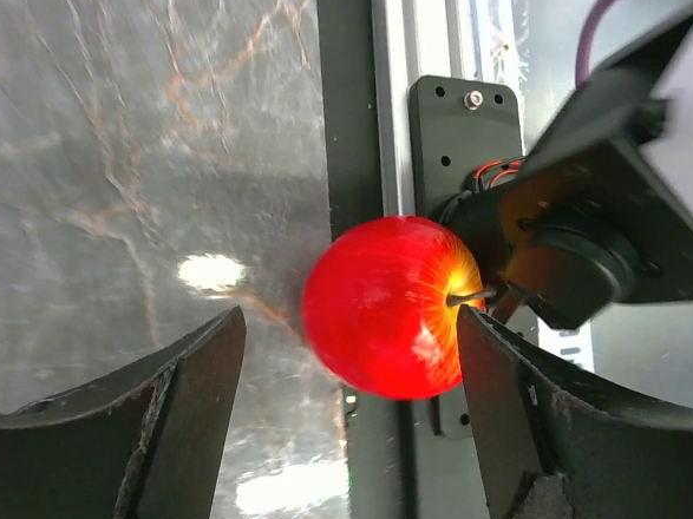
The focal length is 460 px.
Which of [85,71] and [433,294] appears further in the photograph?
[85,71]

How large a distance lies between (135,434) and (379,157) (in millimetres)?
220

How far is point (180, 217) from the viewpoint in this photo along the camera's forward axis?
0.21m

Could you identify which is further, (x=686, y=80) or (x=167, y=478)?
(x=686, y=80)

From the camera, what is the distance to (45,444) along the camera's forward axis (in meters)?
0.05

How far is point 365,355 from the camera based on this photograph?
0.18m

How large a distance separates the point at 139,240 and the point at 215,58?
9.6cm

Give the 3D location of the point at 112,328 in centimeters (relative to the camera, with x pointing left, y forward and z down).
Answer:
(10.1, 20.0, 3.0)

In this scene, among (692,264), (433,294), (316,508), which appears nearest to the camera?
(692,264)

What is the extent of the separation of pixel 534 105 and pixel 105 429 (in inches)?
11.81

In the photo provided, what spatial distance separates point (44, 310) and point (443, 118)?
0.708 ft

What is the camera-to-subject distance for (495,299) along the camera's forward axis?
0.21m

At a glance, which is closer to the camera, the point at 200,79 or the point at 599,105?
the point at 599,105

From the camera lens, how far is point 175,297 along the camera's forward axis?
210 mm

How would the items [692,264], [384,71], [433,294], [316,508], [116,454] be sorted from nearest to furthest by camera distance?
[116,454] < [692,264] < [433,294] < [316,508] < [384,71]

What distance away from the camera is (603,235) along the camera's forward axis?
13.7cm

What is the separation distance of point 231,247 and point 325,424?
3.85 inches

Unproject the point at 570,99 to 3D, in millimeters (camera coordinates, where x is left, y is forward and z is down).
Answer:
(-81, 164, -58)

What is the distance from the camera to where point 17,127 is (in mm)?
195

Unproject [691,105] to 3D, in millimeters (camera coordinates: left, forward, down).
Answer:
(-81, 107, -36)

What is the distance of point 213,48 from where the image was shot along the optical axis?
0.23 m

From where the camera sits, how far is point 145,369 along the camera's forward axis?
9.5cm

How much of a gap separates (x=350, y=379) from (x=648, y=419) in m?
0.14
